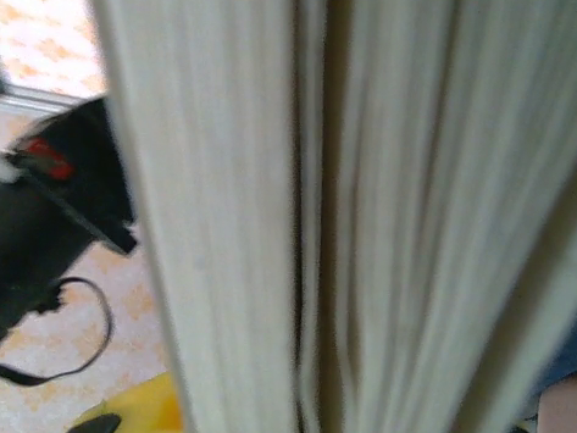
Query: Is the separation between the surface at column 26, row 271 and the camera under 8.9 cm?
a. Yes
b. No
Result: b
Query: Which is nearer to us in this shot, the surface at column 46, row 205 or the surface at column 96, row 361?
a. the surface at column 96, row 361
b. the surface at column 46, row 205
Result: b
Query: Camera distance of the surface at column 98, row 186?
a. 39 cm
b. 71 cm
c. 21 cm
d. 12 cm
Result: c
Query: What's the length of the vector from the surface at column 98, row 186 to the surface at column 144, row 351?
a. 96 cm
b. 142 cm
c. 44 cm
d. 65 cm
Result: d
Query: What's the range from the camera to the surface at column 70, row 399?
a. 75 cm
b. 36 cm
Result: a
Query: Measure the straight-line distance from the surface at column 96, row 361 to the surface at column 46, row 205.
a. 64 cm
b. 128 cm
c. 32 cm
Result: a
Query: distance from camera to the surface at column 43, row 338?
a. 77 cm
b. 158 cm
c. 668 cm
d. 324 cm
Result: a
